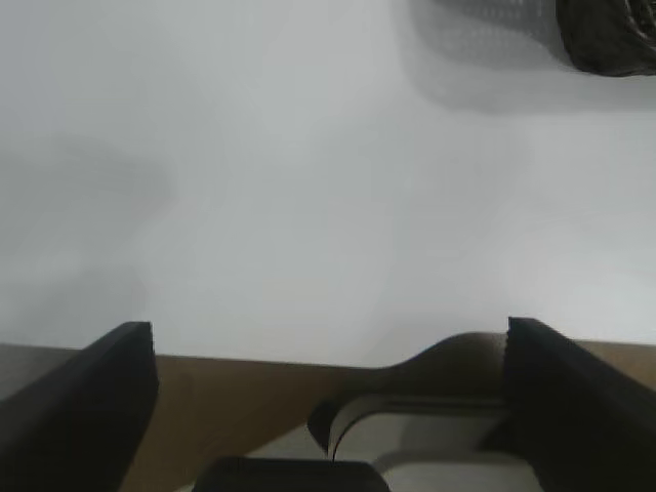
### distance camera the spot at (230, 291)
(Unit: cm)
approximately 29.8 cm

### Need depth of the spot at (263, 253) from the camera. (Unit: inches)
approximately 11.9 in

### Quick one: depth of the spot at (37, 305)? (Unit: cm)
approximately 28.7 cm

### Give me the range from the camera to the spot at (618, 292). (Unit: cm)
approximately 31.8 cm

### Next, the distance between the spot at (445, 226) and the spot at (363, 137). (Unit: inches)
approximately 2.8 in

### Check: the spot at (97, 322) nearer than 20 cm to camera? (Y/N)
N

